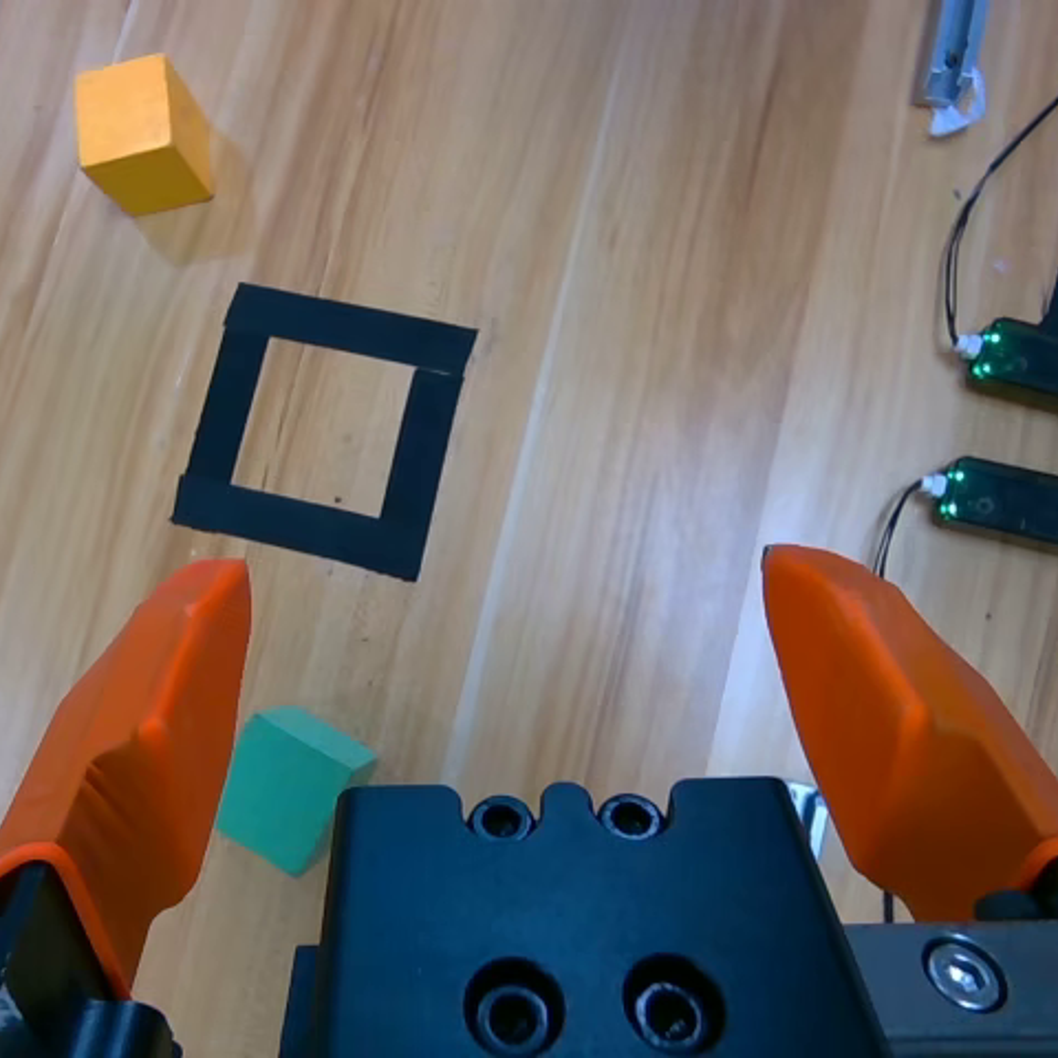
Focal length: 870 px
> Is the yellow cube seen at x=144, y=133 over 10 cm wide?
no
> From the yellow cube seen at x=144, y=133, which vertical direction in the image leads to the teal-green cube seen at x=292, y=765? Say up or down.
down
